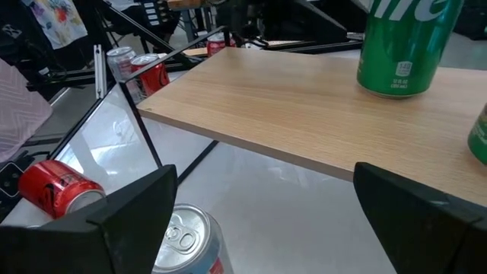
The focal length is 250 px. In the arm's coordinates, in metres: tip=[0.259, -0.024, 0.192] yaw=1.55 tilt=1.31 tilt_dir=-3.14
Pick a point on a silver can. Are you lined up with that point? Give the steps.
Silver can: at (193, 253)
Spot straight below the gripper: (272, 245)
Offset right in the picture ≈ -0.053 m
Offset up in the picture ≈ 0.012 m (as if seen from straight overhead; perspective puts the point's pixel below the landing spot)
Picture right, in the arm's axes = (cos(yaw), sin(yaw)) = (cos(1.55), sin(1.55)) = (0.021, 1.000)
Picture up, in the arm's axes = (-sin(yaw), cos(yaw)) = (-1.000, 0.021)
Move = offset right × picture right + offset up × picture up = -0.053 × (0.021, 1.000) + 0.012 × (-1.000, 0.021) = (-0.013, -0.053) m
Goal = tip + move = (0.259, -0.024) + (-0.013, -0.053) = (0.246, -0.077) m
Distance to move = √((-0.013)² + (-0.053)²) = 0.055 m
Lined up (within 0.02 m)? 0.055 ≥ 0.02, so no
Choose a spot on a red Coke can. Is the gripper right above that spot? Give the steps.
Red Coke can: at (55, 187)
Spot straight below the gripper: (272, 245)
Offset right in the picture ≈ -0.265 m
Offset up in the picture ≈ 0.139 m
Picture right, in the arm's axes = (cos(yaw), sin(yaw)) = (cos(1.55), sin(1.55)) = (0.021, 1.000)
Picture up, in the arm's axes = (-sin(yaw), cos(yaw)) = (-1.000, 0.021)
Move = offset right × picture right + offset up × picture up = -0.265 × (0.021, 1.000) + 0.139 × (-1.000, 0.021) = (-0.145, -0.262) m
Goal = tip + move = (0.259, -0.024) + (-0.145, -0.262) = (0.114, -0.286) m
Distance to move = √((-0.145)² + (-0.262)²) = 0.299 m
Lined up (within 0.02 m)? 0.299 ≥ 0.02, so no
